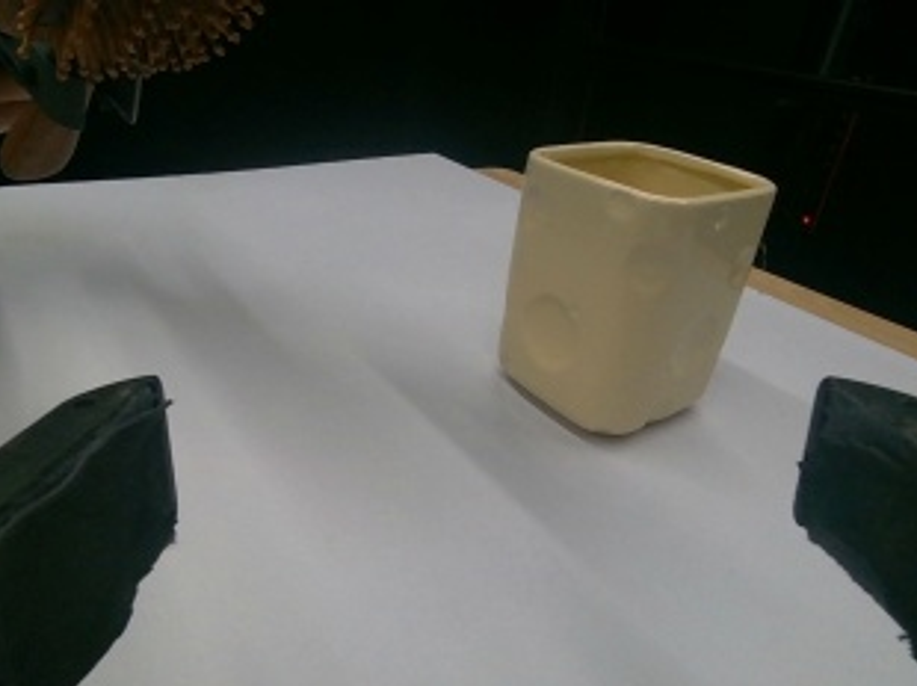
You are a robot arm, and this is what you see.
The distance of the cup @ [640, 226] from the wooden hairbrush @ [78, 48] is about 18.8 cm.
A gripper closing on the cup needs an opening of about 9.8 cm.
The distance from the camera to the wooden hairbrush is 18.6 cm.
